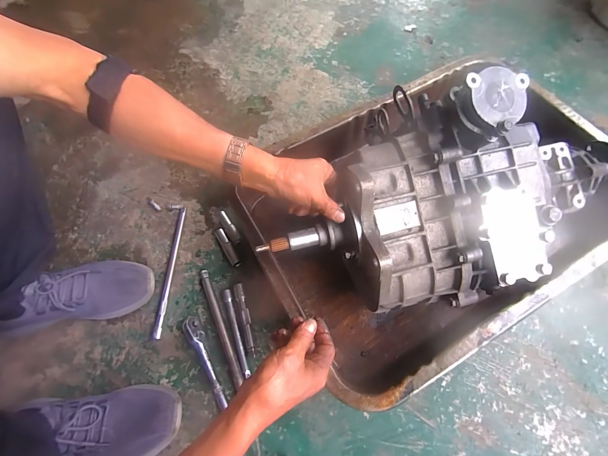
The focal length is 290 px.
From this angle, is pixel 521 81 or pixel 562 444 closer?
pixel 521 81

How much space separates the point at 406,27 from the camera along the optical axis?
816mm

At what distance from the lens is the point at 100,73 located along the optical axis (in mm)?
278

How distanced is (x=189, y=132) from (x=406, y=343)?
43.8 cm

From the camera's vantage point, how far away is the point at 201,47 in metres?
0.806

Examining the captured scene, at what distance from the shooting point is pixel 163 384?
0.462 meters

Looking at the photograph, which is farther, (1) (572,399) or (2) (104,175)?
(2) (104,175)

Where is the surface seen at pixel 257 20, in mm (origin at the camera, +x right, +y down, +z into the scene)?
(-137, -608, 858)

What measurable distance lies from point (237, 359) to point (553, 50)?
103.1cm

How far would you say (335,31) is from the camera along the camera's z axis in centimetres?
81.7

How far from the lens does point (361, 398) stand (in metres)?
0.359

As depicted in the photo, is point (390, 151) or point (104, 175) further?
point (104, 175)

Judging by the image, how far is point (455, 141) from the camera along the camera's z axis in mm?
383

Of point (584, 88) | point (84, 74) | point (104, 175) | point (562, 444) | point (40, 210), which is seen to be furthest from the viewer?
point (584, 88)

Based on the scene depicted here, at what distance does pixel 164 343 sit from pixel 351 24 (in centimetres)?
91.4

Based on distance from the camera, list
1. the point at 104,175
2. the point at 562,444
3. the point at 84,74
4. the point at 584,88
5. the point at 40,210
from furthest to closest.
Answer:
the point at 584,88, the point at 104,175, the point at 562,444, the point at 40,210, the point at 84,74

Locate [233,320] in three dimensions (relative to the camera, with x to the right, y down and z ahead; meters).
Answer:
(-0.121, 0.159, 0.495)

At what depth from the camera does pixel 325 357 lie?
33.2 cm

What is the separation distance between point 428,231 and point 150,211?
20.87 inches

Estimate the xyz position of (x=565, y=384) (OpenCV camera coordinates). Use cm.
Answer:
(40.3, 24.2, 44.7)

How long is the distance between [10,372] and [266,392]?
489mm

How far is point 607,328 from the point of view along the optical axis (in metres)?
0.481

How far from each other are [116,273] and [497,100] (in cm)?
62.7
